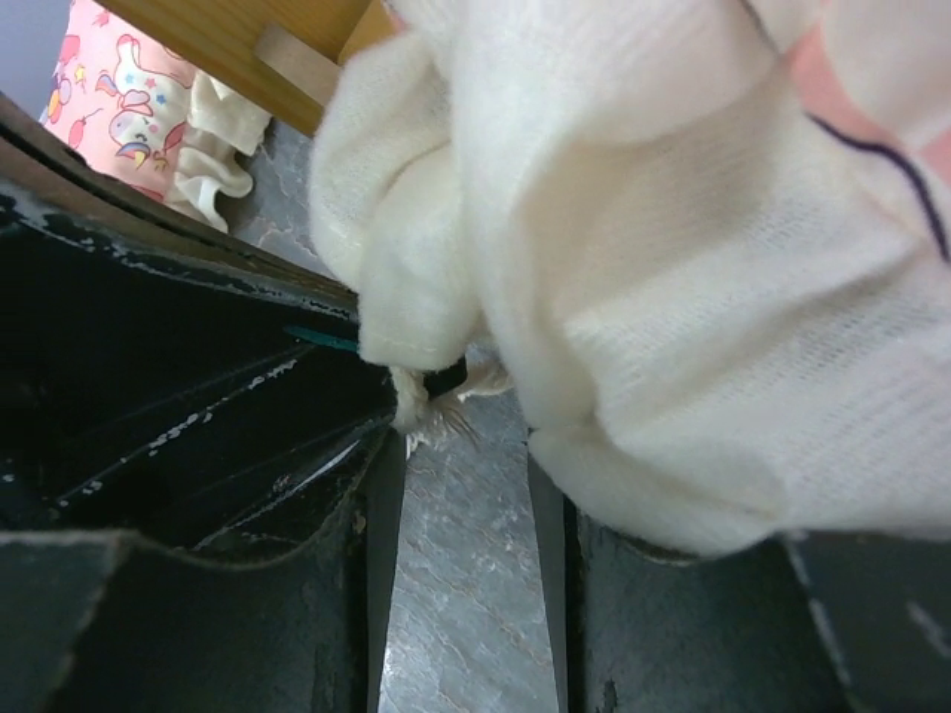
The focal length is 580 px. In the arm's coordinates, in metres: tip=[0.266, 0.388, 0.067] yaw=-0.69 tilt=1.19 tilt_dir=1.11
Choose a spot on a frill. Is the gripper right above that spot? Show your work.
Frill: pixel (669, 268)
Going straight down, the gripper lands at: (464, 428)
Error right in the picture: about 0.066 m
Error up in the picture: about 0.004 m
Picture right, in the arm's axes = (cos(yaw), sin(yaw)) = (cos(-0.69), sin(-0.69)) = (0.771, -0.637)
Picture up, in the arm's axes = (-sin(yaw), cos(yaw)) = (0.637, 0.771)
Move = error right * picture right + error up * picture up = 0.066 * (0.771, -0.637) + 0.004 * (0.637, 0.771) = (0.053, -0.039) m
New position = tip + move = (0.266, 0.388) + (0.053, -0.039) = (0.319, 0.349) m
Length of the move = sqrt(0.053^2 + (-0.039)^2) = 0.066 m
Lined up (within 0.02 m)? 0.066 >= 0.02, so no
